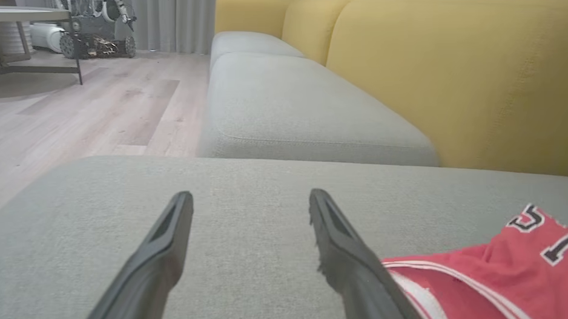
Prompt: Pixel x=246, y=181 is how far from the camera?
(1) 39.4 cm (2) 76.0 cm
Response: (1) 39.4 cm

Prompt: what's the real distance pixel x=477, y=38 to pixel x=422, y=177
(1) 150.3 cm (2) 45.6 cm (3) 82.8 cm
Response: (2) 45.6 cm

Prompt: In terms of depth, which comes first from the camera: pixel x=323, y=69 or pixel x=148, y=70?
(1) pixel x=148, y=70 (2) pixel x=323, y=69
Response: (2) pixel x=323, y=69

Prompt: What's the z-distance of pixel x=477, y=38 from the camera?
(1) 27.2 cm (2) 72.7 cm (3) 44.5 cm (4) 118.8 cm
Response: (2) 72.7 cm

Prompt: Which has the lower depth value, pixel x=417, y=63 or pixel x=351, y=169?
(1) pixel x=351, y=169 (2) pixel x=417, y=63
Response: (1) pixel x=351, y=169

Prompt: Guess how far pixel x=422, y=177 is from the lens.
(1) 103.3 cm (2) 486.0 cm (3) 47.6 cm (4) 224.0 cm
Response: (3) 47.6 cm

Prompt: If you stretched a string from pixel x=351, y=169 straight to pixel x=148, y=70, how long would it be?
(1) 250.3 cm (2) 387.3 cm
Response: (1) 250.3 cm

